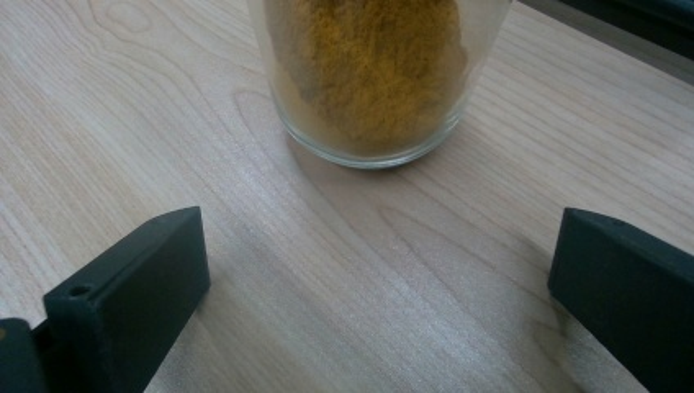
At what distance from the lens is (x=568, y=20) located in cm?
11.5

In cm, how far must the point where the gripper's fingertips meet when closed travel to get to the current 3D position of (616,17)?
10.0

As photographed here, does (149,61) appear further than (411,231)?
Yes

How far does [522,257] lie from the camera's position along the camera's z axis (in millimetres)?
77

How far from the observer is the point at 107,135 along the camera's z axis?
9.4cm

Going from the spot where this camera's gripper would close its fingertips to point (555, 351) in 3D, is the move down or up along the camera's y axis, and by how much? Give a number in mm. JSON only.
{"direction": "down", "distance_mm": 23}

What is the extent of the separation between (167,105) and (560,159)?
105mm

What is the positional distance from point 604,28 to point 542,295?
3.70 inches

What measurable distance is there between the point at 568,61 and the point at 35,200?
0.487 ft

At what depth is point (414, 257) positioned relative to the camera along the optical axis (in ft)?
0.254

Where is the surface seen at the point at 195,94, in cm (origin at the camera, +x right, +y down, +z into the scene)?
(-4.3, -2.9, 10.0)

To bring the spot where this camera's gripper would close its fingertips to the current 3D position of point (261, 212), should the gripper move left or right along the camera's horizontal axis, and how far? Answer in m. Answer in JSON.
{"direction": "left", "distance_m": 0.029}

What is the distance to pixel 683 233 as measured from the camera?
3.13 inches

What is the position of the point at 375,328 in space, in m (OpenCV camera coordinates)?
(0.006, 0.026, 0.071)

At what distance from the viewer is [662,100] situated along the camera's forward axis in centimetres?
9.8

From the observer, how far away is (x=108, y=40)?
112 millimetres

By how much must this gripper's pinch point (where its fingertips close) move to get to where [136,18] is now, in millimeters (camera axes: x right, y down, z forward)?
(-78, -65, 4)

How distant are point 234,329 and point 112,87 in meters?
0.080

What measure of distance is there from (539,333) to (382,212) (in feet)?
0.131

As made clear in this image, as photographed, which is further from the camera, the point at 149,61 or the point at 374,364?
the point at 149,61

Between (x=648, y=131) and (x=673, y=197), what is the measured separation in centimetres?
2.0

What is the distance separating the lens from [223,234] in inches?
3.13

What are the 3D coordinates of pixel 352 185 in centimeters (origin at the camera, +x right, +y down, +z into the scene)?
(0.2, -0.2, 8.6)

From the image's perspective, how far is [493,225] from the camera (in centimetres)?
8.1

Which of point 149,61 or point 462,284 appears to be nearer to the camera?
point 462,284
